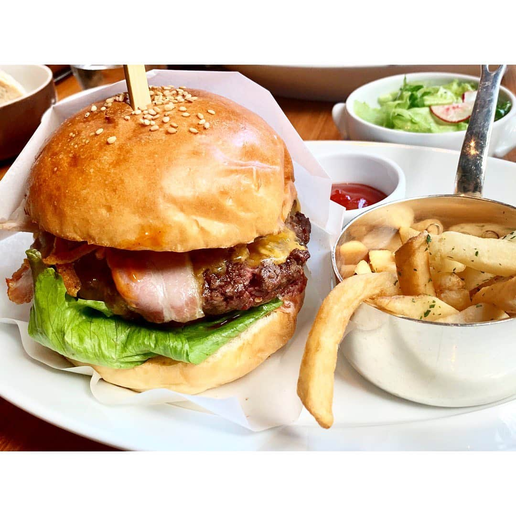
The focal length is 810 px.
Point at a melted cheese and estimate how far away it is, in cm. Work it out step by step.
Location: (247, 253)
Edges: (193, 265), (297, 242)
Apparent size = sqrt((297 - 193)**2 + (265 - 242)**2) = 107 px
True size ~ 4.5 cm
Distance from the camera = focal length * true size / apparent size = 810 * 4.5 / 107 = 34.1 cm
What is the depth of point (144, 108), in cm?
34.2
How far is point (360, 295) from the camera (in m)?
0.30
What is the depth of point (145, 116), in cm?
33.4
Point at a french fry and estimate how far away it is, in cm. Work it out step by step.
Location: (331, 339)
Edges: (306, 408), (363, 274)
Apparent size = sqrt((363 - 306)**2 + (408 - 274)**2) = 146 px
True size ~ 5.2 cm
Distance from the camera = focal length * true size / apparent size = 810 * 5.2 / 146 = 28.8 cm
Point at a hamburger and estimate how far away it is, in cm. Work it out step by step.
Location: (163, 241)
Edges: (155, 387), (171, 86)
Apparent size = sqrt((171 - 155)**2 + (387 - 86)**2) = 301 px
True size ~ 12.2 cm
Distance from the camera = focal length * true size / apparent size = 810 * 12.2 / 301 = 32.8 cm
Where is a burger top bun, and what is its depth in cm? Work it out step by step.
Location: (163, 175)
Edges: (29, 179), (291, 169)
Apparent size = sqrt((291 - 29)**2 + (179 - 169)**2) = 262 px
True size ~ 10.3 cm
Distance from the camera = focal length * true size / apparent size = 810 * 10.3 / 262 = 31.8 cm
